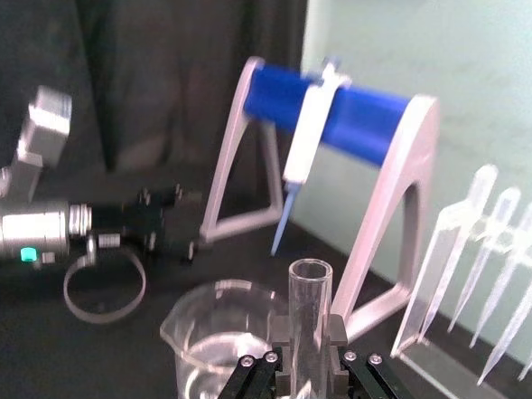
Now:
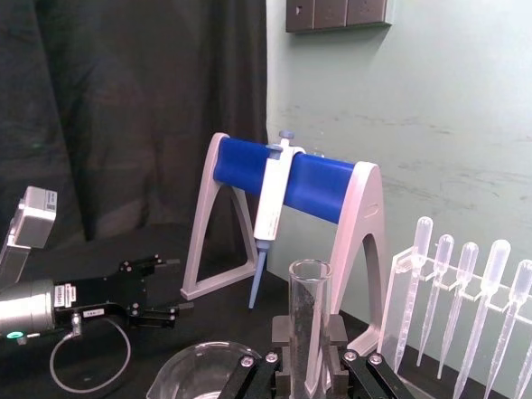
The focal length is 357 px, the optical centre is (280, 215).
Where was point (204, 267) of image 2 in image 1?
[226, 206]
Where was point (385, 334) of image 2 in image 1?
[417, 295]
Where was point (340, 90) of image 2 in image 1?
[388, 27]
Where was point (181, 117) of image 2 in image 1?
[210, 46]
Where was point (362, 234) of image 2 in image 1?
[408, 182]
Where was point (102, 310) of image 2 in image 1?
[118, 236]
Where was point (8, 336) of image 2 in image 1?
[21, 251]
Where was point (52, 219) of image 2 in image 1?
[66, 133]
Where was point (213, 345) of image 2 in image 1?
[233, 288]
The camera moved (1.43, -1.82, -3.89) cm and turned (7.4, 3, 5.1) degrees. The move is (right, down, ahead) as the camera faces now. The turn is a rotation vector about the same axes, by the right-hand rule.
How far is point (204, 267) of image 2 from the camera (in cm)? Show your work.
In image 1: (226, 206)
Lens distortion: small
Without the rotation = (226, 206) rotated by (-7.4, -3, -5.1) degrees = (208, 258)
Disparity in y = 258 - 267 = -9 px, too small to triangulate
Depth by eye ≈ 73.2 cm
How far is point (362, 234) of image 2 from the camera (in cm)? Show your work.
In image 1: (408, 182)
Lens distortion: small
Without the rotation = (408, 182) rotated by (-7.4, -3, -5.1) degrees = (385, 218)
Disparity in x = 385 - 362 = 23 px
Pixels from centre = 385 - 280 = 105 px
Depth = (focal length · move right - pixels from centre · move ahead) / disparity = (357 · 1.43 - 105 · (-3.89)) / 23 = (510.51 - (-408.45)) / 23 = 918.96 / 23 = 40.0 cm
